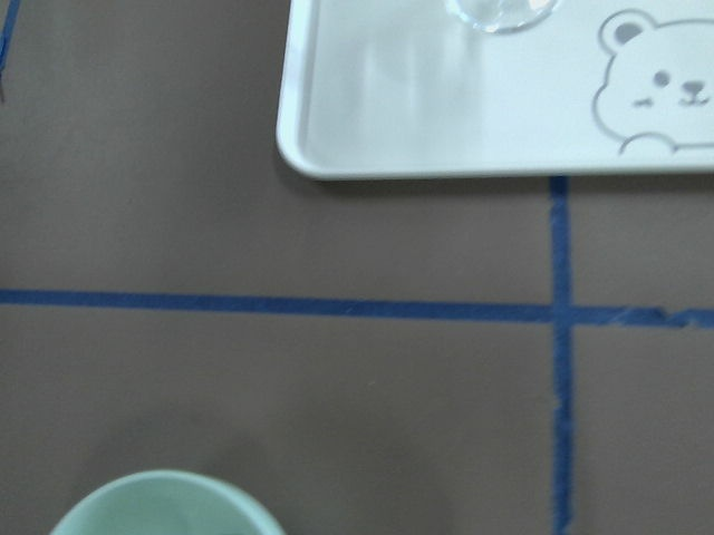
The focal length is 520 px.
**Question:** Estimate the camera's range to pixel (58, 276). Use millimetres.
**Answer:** 334 mm

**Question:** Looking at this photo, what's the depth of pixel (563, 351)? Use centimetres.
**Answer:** 26.4 cm

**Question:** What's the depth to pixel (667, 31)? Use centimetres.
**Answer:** 29.3 cm

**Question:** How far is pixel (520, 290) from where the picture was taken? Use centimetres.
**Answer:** 27.6 cm

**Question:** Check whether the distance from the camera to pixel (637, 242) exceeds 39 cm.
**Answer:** No

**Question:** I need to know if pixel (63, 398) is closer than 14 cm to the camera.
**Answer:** No

